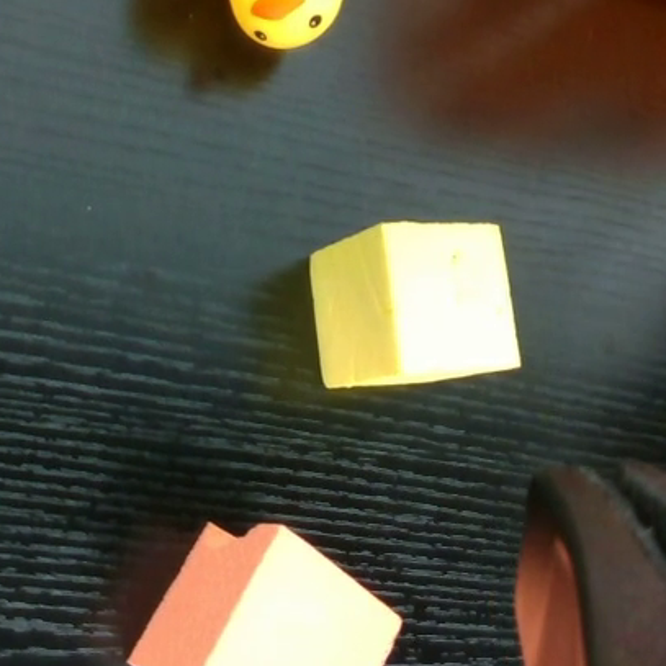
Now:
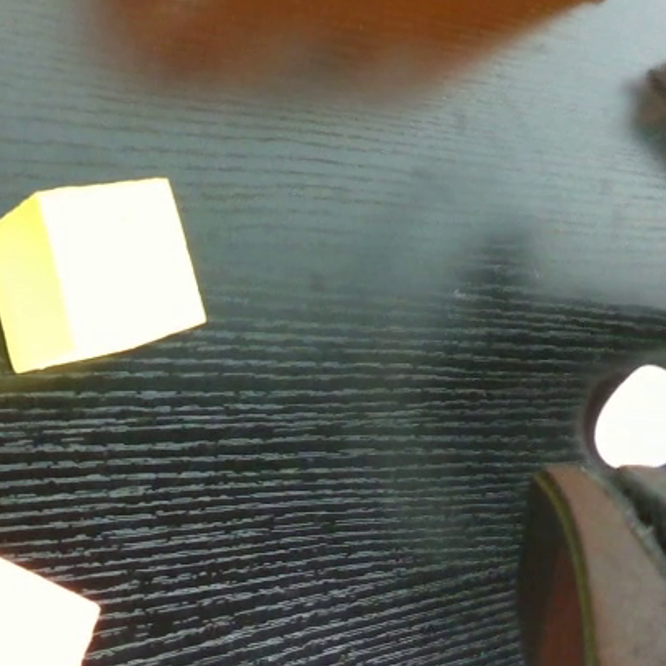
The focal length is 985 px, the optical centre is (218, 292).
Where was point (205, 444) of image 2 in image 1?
[487, 487]
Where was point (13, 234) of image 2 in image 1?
[346, 259]
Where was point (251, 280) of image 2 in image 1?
[545, 334]
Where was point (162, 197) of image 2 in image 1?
[493, 242]
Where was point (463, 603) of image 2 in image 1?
out of view
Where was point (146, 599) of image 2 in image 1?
[418, 625]
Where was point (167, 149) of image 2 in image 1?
[480, 198]
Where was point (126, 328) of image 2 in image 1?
[449, 361]
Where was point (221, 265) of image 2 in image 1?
[519, 316]
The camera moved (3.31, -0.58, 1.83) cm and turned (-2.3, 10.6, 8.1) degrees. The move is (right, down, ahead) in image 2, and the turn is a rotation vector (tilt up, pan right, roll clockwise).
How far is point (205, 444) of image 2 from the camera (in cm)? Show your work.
Match in image 1: (487, 487)
Lens distortion: small
With the camera's turn undone = (487, 487) rotated by (2.3, -10.6, -8.1) degrees = (319, 415)
Parallax in x = 319 - 205 = 114 px
Pixels from centre = 319 - 218 = 101 px
Depth = (focal length · move right - pixels from centre · move ahead) / parallax = (985 · 3.31 - 101 · 1.83) / 114 = (3260.35 - 184.83) / 114 = 3075.52 / 114 = 27.0 cm
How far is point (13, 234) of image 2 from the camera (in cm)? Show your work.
Match in image 1: (346, 259)
Lens distortion: small
With the camera's turn undone = (346, 259) rotated by (2.3, -10.6, -8.1) degrees = (155, 215)
Parallax in x = 155 - 13 = 142 px
Pixels from centre = 155 - 218 = -63 px
Depth = (focal length · move right - pixels from centre · move ahead) / parallax = (985 · 3.31 - (-63) · 1.83) / 142 = (3260.35 - (-115.29)) / 142 = 3375.64 / 142 = 23.8 cm
